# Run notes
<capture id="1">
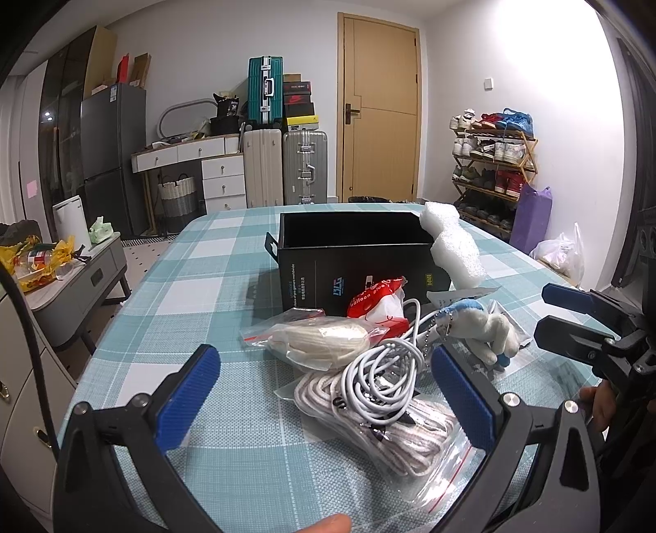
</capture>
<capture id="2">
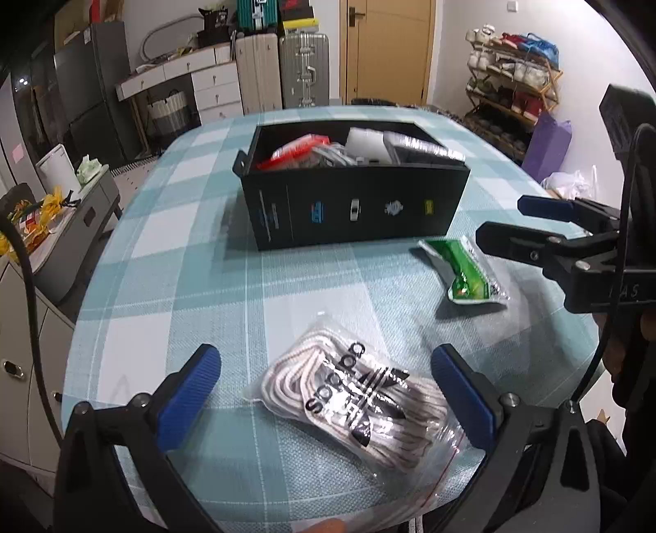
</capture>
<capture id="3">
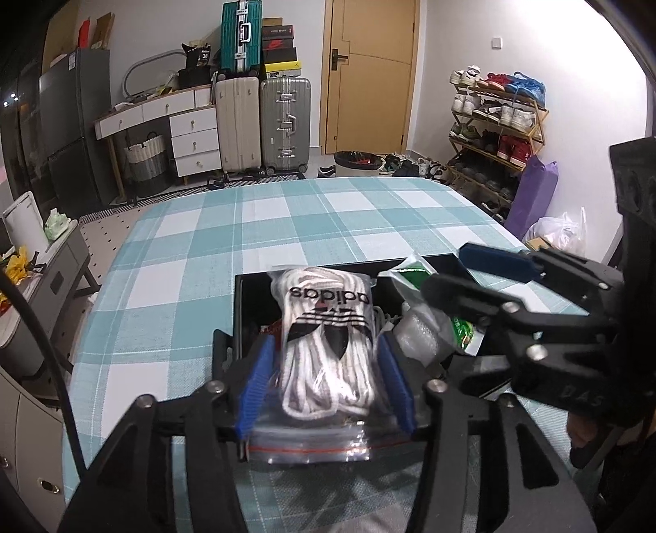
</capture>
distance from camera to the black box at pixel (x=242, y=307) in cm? About 14.7 cm
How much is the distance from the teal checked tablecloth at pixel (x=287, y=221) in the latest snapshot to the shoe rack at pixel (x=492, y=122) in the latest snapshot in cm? About 148.1 cm
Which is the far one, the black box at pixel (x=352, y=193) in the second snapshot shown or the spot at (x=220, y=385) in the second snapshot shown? The black box at pixel (x=352, y=193) in the second snapshot shown
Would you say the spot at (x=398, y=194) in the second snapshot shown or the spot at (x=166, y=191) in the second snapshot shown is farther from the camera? The spot at (x=166, y=191) in the second snapshot shown
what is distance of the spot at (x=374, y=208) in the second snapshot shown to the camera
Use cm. About 18.8 cm
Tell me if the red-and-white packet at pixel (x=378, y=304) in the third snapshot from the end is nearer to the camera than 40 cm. Yes
